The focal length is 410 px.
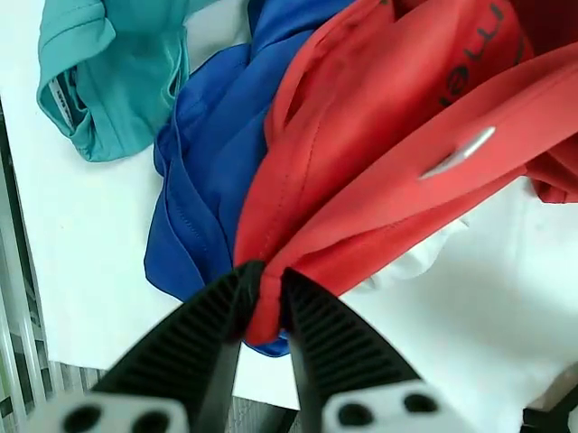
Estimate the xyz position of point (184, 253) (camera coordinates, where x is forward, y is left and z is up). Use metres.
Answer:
(0.257, 0.066, -0.023)

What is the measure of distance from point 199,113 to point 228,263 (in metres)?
0.094

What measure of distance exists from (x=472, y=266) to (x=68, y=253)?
335 millimetres

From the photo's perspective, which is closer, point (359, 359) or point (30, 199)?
point (359, 359)

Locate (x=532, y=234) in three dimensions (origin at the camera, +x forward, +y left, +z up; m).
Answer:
(0.240, -0.143, -0.011)

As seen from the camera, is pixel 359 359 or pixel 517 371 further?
pixel 517 371

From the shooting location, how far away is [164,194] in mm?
253

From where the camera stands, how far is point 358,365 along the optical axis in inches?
3.46

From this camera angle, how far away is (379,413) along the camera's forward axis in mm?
73

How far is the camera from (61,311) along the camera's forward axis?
1.284ft

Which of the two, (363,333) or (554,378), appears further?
(554,378)

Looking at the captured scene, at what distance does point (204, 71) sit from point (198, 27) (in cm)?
5.0

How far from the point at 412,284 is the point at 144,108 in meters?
0.217

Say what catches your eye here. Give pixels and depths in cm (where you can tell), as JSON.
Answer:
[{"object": "red shirt", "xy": [379, 135]}, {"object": "teal shirt", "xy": [118, 73], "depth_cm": 27.4}, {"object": "blue shirt", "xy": [212, 153], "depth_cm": 23.6}]

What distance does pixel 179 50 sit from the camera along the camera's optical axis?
0.262 m

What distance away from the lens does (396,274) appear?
10.02 inches

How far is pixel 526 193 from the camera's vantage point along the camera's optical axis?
23.7 cm

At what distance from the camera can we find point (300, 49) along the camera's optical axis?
0.202 meters
